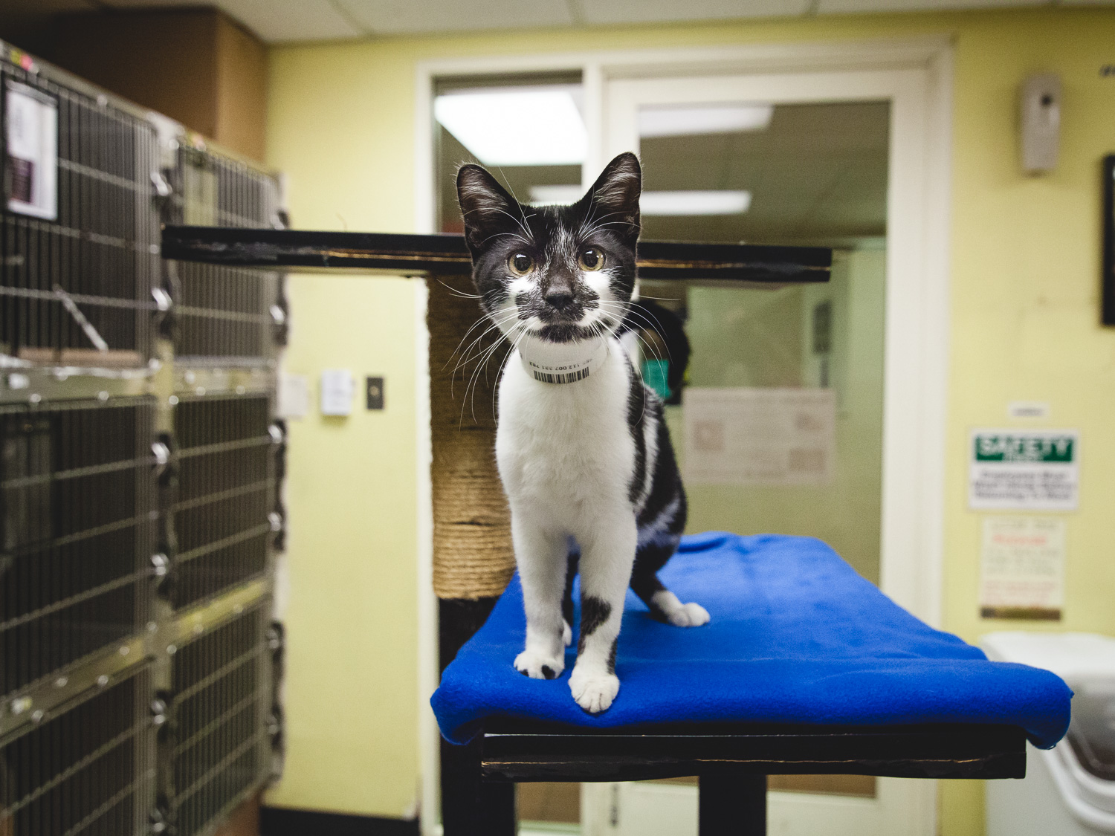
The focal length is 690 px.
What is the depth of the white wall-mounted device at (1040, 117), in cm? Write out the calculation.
Opposite edges: (1040, 74), (1040, 171)
Real size ≈ 24.0 cm
Size in pixels = 171 − 74 = 97 px
Distance from the camera = focal length × real size ÷ size in pixels = 690 × 24.0 ÷ 97 = 170.7 cm
